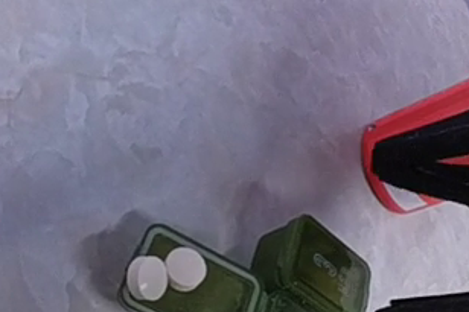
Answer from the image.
1. A snug case is made for the pill at (186, 265) and another for the lid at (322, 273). Which case should the gripper reach for to store the pill at (186, 265), the smaller box or the bigger box?
the smaller box
2. Would the lid slide through a gap that the pill at (186, 265) only barely fits through?
no
3. If you covered the half of the photo that does show the lid, which half would stay visible, left or right?
left
4. A point one quarter of the way from the pill at (186, 265) toward the lid lies on which side of the pill at (186, 265), right or left?
right
